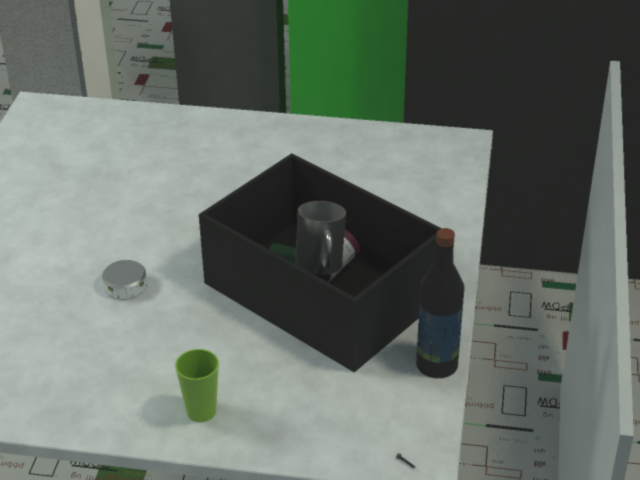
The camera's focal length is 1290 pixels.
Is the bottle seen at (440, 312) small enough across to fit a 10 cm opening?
Yes
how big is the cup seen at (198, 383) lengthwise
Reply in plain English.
around 13 cm
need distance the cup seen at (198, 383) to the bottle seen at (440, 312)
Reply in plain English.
It comes to 43 cm.
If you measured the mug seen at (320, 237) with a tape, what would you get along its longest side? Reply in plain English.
I'd guess 14 cm.
